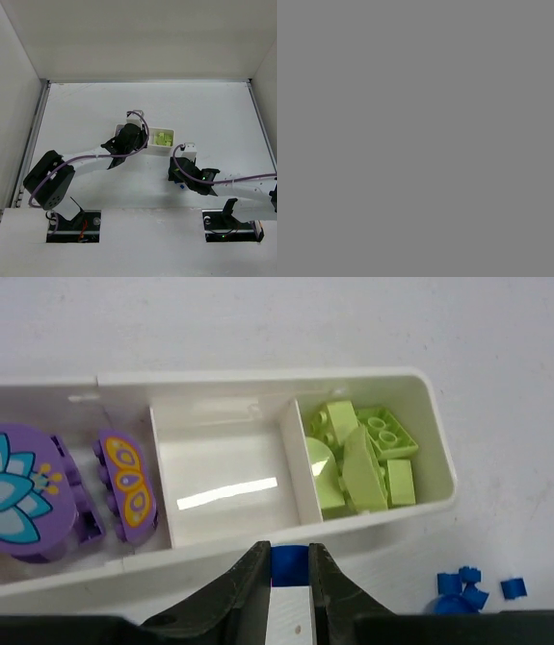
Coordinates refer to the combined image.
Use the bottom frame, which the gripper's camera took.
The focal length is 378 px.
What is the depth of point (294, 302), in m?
0.304
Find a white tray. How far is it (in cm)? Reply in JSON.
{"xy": [404, 513], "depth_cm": 22.4}
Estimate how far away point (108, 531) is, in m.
0.222
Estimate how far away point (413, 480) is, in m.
0.269
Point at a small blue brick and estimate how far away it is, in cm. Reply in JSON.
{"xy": [287, 560], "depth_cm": 14.1}
